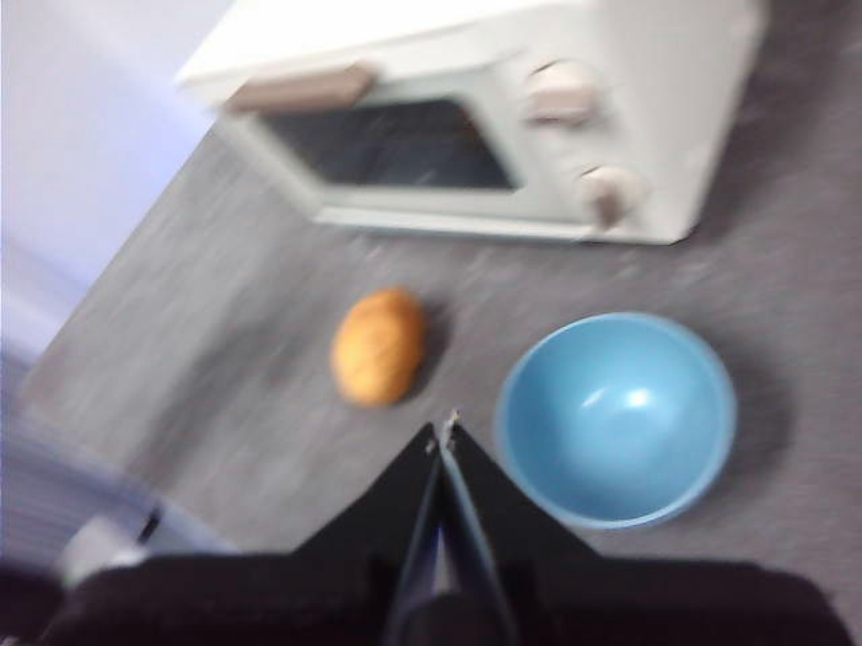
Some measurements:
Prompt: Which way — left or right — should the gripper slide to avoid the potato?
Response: Right

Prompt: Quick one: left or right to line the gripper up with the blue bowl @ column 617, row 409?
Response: Right

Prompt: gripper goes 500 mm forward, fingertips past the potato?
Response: Yep

